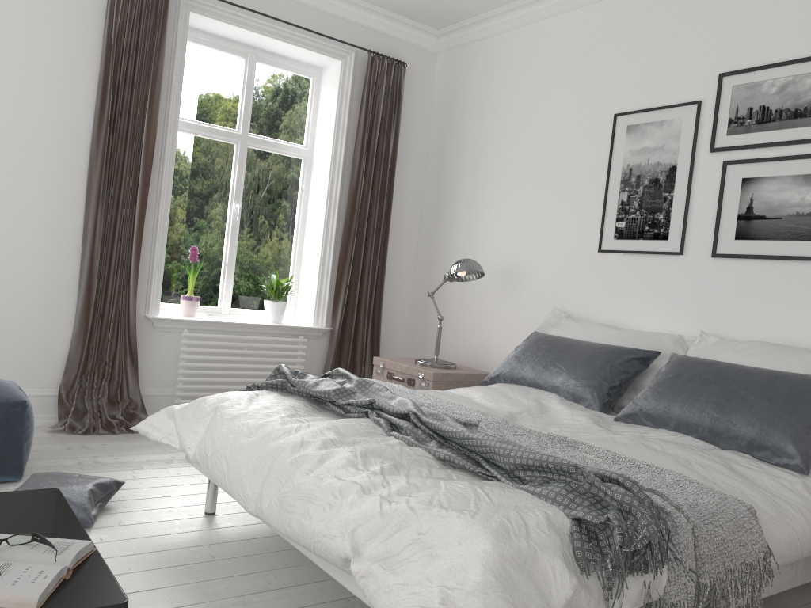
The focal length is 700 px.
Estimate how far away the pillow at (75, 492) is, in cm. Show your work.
Edge pixels: (16, 490), (123, 482)
Actual span: about 42.6 cm
Span in pixels = sqrt((123 - 16)^2 + (490 - 482)^2) = 107 px
Depth = focal length * actual span / span in pixels = 700 * 42.6 / 107 = 278.7 cm
